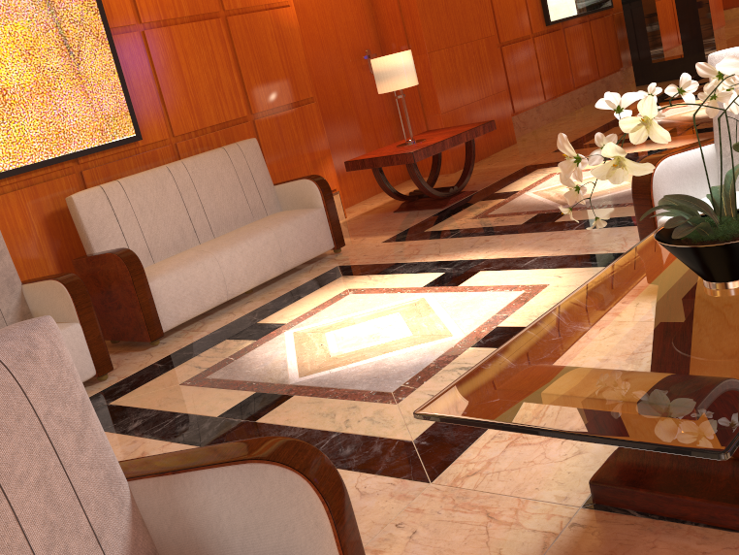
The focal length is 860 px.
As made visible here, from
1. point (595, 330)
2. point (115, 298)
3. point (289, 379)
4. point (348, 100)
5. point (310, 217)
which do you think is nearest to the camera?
point (595, 330)

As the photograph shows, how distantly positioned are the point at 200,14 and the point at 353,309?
9.26ft

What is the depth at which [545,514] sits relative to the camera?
7.83ft

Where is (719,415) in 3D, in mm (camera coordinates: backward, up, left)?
(-1670, -264, -670)

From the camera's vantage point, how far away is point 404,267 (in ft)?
17.6

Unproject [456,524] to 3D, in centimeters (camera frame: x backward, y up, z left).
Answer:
(-244, -69, -24)

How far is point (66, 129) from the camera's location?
17.4 feet

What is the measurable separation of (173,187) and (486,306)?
95.2 inches

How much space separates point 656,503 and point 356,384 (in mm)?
1611

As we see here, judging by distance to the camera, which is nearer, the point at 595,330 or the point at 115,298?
the point at 595,330

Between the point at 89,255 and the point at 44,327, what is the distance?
3.48 metres

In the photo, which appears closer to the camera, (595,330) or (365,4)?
(595,330)

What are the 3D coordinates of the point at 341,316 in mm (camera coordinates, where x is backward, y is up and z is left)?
(-4657, -211, 150)

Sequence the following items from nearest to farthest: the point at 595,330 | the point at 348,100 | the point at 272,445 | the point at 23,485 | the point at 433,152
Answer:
the point at 23,485
the point at 272,445
the point at 595,330
the point at 433,152
the point at 348,100

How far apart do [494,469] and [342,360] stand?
1.40 m

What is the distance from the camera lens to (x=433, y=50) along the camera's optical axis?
27.1ft

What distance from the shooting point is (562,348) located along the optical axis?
218 cm

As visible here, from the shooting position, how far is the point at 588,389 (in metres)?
1.92

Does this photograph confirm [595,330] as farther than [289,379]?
No

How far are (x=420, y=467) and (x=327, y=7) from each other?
19.5 ft

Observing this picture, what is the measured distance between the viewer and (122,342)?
5.25m

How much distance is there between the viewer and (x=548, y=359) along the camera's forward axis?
2132mm

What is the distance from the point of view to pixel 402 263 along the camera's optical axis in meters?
5.47
